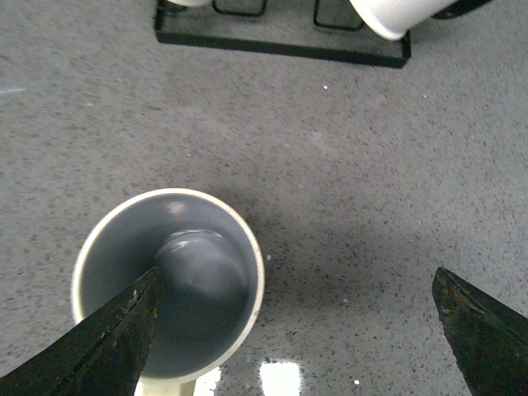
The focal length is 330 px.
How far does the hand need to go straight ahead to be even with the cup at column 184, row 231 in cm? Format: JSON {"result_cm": 11.0}
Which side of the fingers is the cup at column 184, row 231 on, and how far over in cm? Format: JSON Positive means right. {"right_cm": -6.3}
